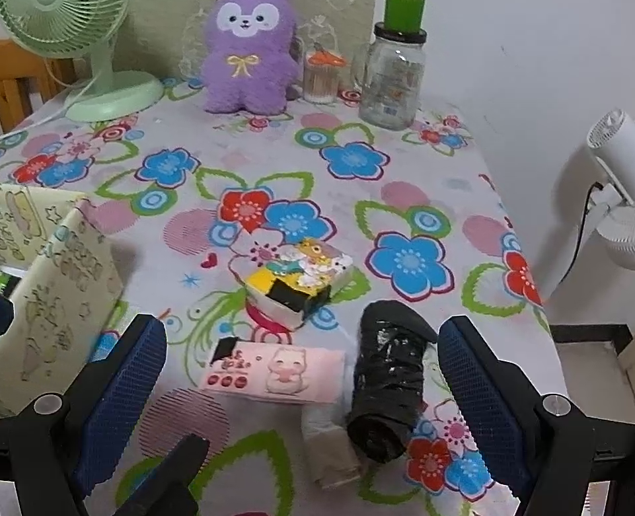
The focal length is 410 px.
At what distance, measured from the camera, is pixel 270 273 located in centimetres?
30.5

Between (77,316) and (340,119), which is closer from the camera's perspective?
(77,316)

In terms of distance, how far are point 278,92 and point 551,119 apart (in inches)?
20.44

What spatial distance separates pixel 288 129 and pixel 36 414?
0.499 metres

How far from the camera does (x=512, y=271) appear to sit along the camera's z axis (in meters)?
0.362

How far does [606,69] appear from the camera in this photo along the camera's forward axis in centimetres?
56.2

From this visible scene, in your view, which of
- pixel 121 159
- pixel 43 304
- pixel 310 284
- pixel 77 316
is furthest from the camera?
pixel 121 159

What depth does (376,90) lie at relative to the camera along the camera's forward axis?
512mm

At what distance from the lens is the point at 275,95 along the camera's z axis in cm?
53.5

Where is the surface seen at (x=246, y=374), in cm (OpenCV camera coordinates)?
(-4.5, 7.6, 25.4)

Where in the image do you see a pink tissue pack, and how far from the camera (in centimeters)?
(271,375), 25.0 centimeters

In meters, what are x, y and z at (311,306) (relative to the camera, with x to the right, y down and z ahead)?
(-0.004, 0.036, 0.301)

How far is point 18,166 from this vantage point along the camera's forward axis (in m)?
0.422

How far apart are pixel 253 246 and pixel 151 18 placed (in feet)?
1.664

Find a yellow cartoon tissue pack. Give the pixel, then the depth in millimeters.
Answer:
(298, 283), 304 millimeters

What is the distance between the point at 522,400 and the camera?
78mm

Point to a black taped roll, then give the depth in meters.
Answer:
(387,388), 0.239 meters

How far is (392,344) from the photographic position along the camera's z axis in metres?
0.260

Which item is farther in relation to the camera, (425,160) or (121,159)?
(425,160)

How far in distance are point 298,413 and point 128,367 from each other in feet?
0.600
